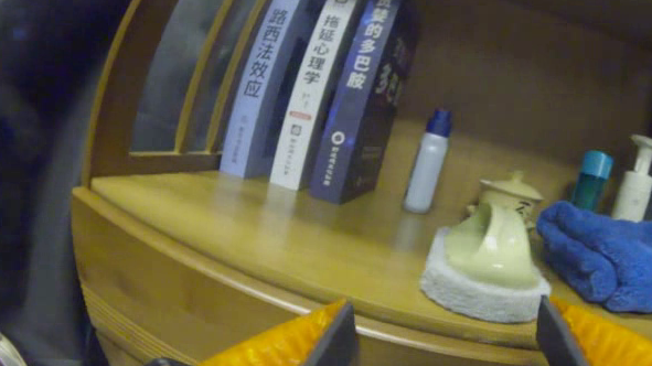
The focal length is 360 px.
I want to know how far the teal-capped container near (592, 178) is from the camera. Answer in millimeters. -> 340 mm
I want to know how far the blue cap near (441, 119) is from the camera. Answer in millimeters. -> 398 mm
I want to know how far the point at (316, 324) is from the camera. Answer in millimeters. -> 135 mm
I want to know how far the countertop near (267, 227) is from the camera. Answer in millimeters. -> 251 mm
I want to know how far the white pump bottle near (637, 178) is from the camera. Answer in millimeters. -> 321 mm
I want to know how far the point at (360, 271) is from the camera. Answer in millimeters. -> 206 mm
